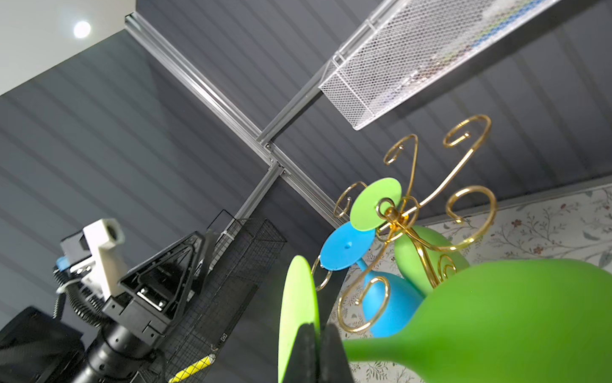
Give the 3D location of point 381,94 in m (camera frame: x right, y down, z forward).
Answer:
(0.127, -0.153, 0.467)

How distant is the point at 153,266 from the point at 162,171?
0.538m

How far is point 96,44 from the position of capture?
0.761 metres

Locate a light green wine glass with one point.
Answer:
(522, 339)

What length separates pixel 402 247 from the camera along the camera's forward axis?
14.23 inches

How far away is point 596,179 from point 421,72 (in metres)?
0.375

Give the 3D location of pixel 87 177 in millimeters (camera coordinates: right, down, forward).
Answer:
(-504, -31, 684)

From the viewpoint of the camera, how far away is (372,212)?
0.339 m

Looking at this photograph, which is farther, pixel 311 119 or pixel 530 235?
pixel 311 119

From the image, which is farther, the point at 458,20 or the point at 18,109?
the point at 18,109

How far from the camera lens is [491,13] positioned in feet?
1.124

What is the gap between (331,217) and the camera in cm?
100.4

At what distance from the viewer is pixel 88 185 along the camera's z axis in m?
0.683

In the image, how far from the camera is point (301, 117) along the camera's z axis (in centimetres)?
77.4

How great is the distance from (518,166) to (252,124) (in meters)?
0.713

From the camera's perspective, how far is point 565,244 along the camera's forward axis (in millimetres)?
460

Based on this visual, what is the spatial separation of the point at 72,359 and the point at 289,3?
1.982 feet

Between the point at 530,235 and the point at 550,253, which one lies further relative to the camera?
the point at 530,235
